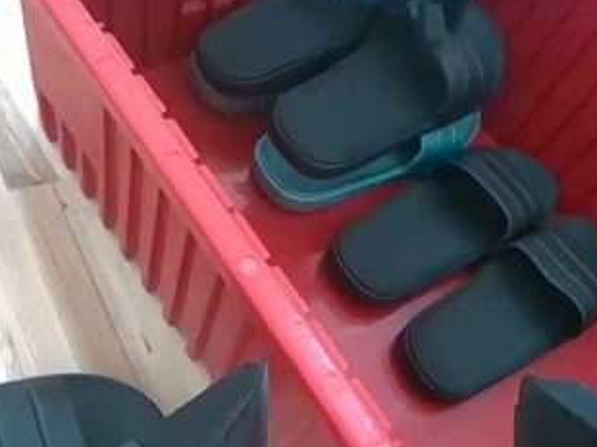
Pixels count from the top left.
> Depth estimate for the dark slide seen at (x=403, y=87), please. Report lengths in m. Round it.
About 0.53 metres
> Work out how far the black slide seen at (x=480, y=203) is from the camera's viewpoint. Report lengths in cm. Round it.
About 55 centimetres
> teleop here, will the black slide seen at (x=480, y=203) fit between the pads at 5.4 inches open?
Yes
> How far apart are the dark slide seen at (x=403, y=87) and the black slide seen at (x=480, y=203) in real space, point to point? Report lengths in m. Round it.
About 0.12 metres
